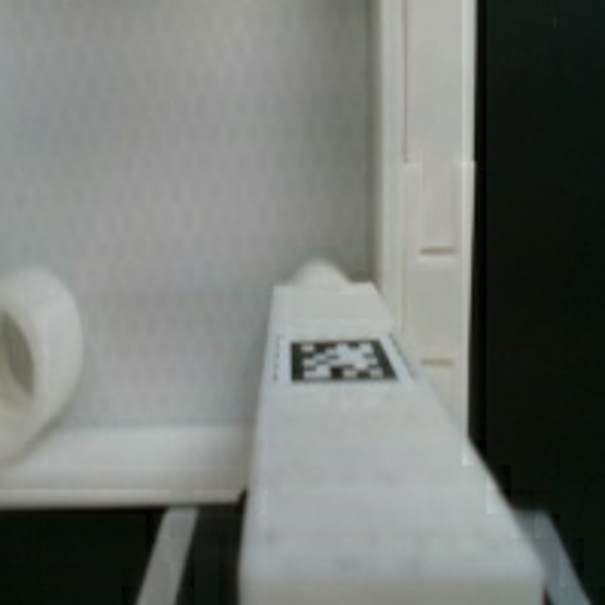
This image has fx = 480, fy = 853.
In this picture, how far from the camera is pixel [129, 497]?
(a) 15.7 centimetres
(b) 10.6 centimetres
a
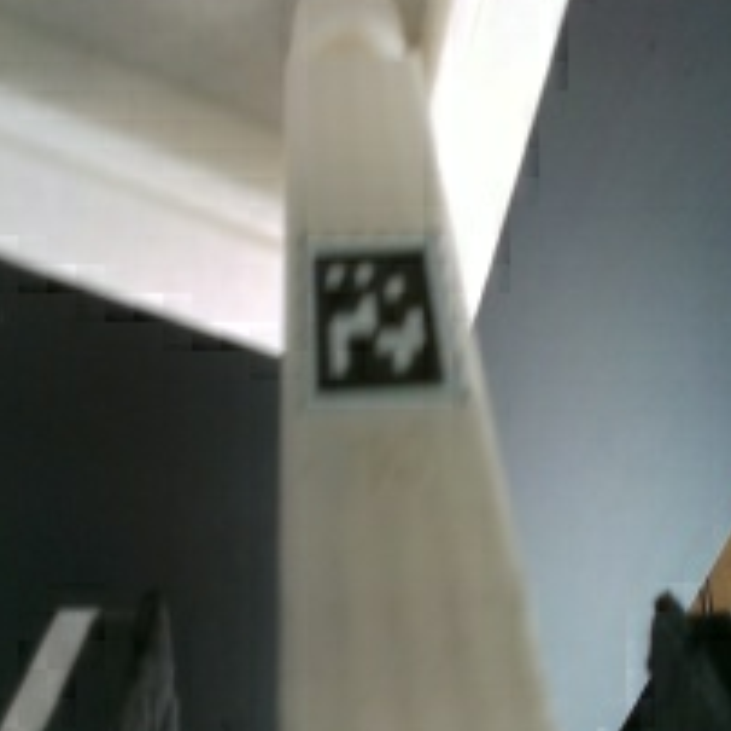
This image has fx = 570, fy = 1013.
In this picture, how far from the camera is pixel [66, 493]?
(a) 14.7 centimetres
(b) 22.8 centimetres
b
